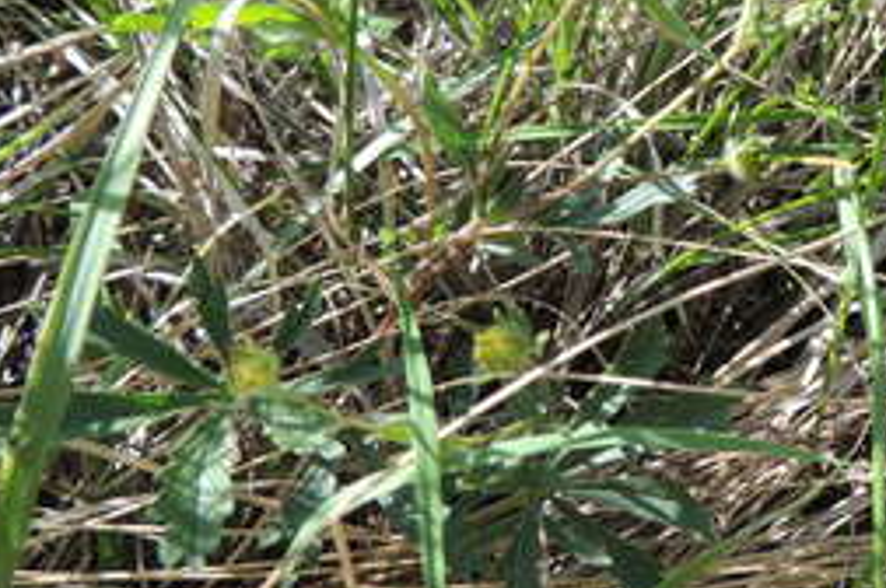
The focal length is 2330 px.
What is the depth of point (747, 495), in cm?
38.7
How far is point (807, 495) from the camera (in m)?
0.38
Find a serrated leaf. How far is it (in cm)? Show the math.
Pixel: (197, 491)
Endpoints: (180, 561), (218, 414)
Apparent size = √((218 − 180)² + (561 − 414)²) = 152 px
Actual size ≈ 2.1 cm
Depth = focal length × actual size / apparent size = 2330 × 2.1 / 152 = 32.2 cm
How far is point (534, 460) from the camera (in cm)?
35.0
